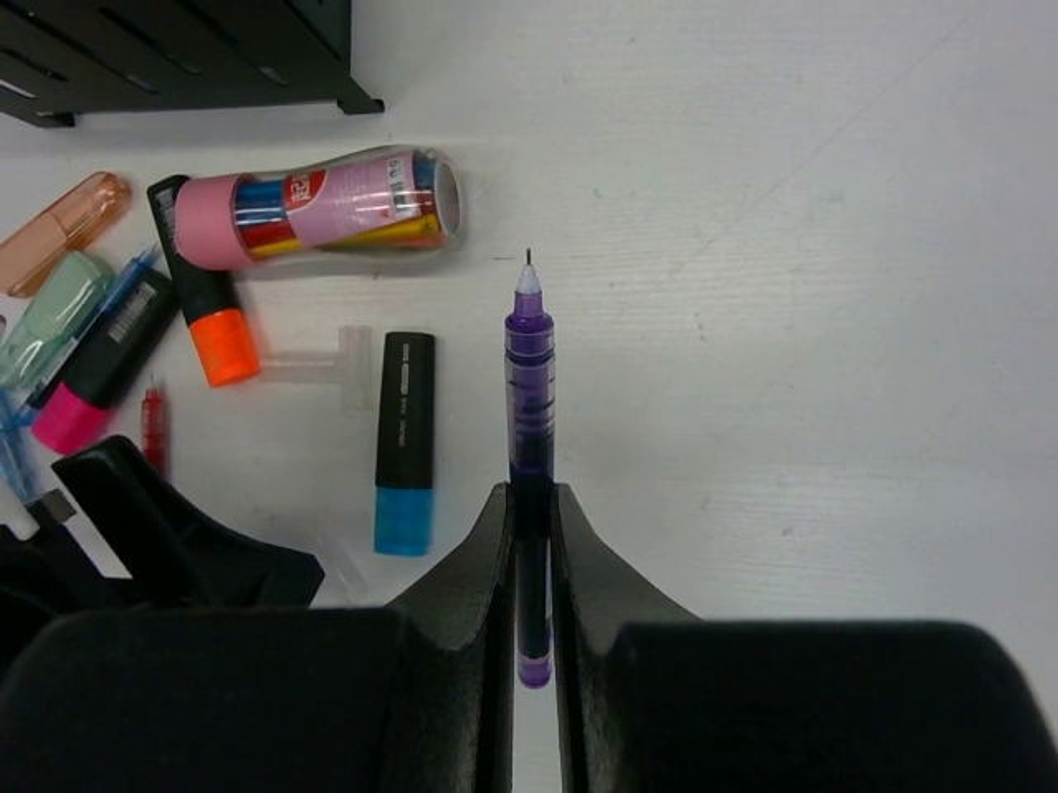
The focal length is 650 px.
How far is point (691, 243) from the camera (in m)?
0.296
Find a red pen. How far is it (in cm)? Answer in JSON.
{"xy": [152, 412], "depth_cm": 32.9}
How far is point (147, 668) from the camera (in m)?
0.033
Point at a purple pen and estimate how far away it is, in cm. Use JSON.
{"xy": [531, 329], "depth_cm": 11.7}
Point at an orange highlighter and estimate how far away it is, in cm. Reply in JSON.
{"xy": [71, 223], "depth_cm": 32.3}
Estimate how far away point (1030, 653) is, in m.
0.285
